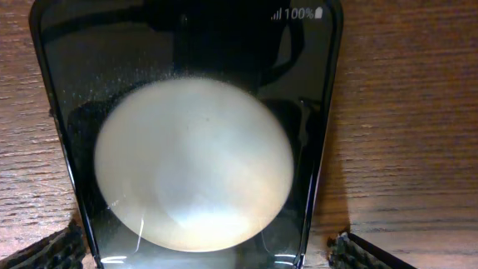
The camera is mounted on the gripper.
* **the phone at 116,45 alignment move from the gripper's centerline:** Left by 2.3 centimetres, up by 6.6 centimetres
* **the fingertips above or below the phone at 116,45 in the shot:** Below
